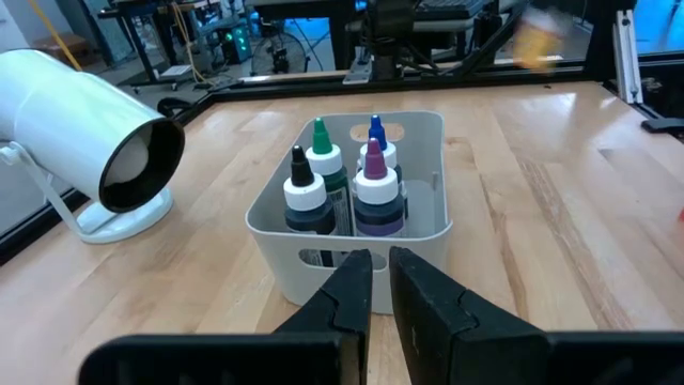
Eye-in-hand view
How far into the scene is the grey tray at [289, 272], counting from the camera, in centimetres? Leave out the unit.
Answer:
24.7
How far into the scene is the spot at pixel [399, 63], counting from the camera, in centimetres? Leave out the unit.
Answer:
66.4
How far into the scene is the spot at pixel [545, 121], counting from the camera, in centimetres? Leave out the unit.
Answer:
49.3
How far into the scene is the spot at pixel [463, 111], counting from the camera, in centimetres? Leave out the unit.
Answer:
55.6
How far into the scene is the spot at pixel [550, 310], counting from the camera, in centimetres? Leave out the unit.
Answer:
24.9
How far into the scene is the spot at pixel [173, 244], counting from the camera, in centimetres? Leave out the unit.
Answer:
36.0
